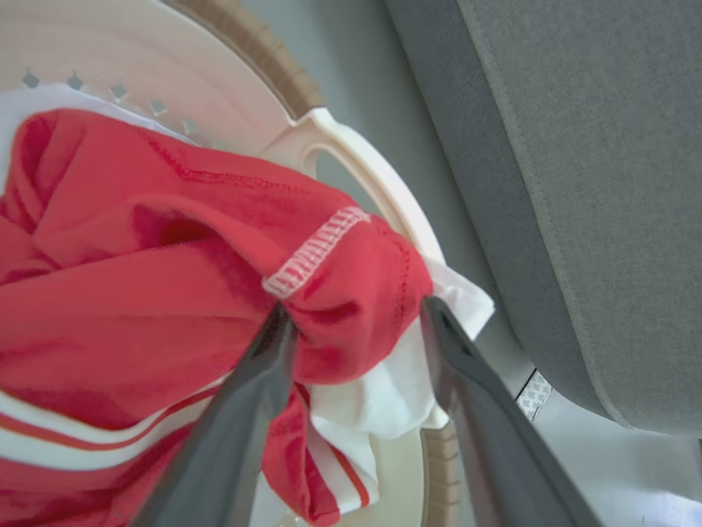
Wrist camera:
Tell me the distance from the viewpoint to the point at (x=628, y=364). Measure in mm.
261
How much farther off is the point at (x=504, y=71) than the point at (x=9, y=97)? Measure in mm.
132
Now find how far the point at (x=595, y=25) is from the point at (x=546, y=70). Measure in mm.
33
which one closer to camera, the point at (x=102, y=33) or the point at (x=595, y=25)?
point at (x=102, y=33)
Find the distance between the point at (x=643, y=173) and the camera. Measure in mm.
218
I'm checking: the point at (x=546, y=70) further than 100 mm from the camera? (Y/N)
Y
